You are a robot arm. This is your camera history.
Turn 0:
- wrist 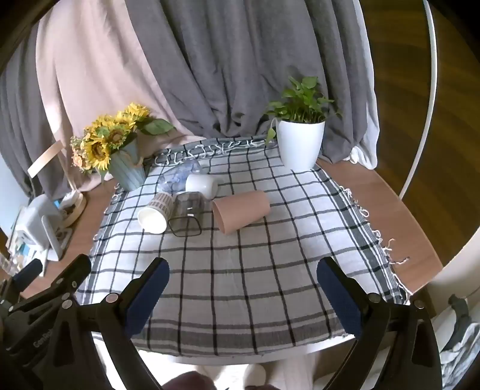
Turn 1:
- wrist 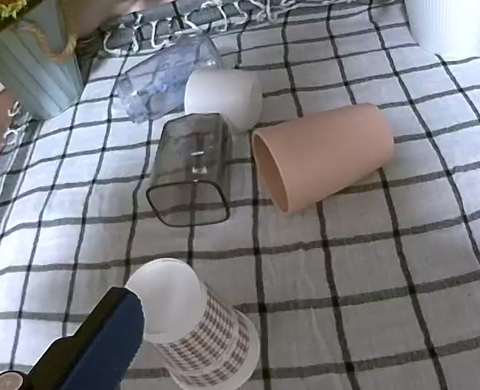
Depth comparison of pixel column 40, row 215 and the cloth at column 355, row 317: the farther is pixel column 40, row 215.
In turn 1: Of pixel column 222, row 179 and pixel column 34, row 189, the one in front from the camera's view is pixel column 222, row 179.
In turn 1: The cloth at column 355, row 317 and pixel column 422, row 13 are three hundred fifty-eight millimetres apart.
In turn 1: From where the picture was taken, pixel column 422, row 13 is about four hundred forty-three millimetres away.
